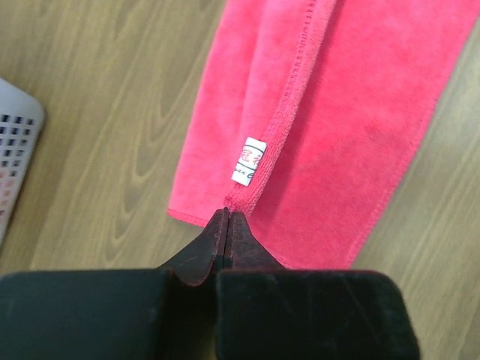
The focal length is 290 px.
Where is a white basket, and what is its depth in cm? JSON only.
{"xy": [20, 112], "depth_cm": 25.2}
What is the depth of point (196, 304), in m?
0.048
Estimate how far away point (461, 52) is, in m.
0.196
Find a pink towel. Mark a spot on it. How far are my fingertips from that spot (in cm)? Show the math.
Where the fingertips would meet: pixel (230, 216), depth ≈ 14.9 cm
Pink towel: pixel (332, 82), depth ≈ 21.6 cm
Forward = object depth − fingertip depth = 21.6 − 14.9 = 6.7 cm
Right of the fingertips ≈ 7.3 cm
Down from the fingertips ≈ -9.2 cm
Straight-line distance = √(forward² + right² + down²) = √(6.7² + 7.3² + (-9.2)²) = 13.5 cm
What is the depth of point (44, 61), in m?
0.289
